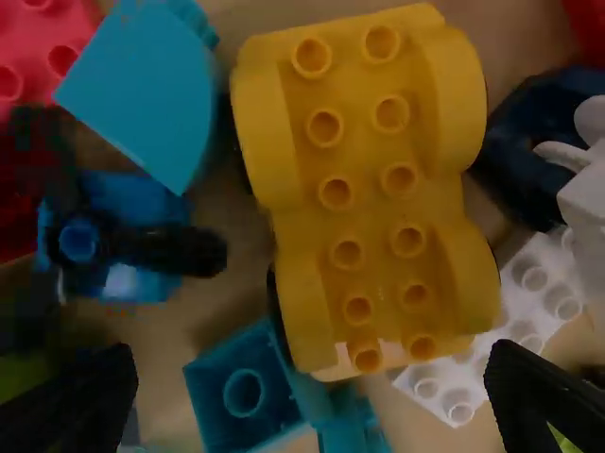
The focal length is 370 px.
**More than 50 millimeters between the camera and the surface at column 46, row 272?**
yep

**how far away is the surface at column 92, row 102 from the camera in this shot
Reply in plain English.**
That's 77 millimeters.

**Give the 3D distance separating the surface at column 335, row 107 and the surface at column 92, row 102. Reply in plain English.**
About 53 millimeters.

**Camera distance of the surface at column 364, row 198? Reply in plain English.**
About 92 millimeters.

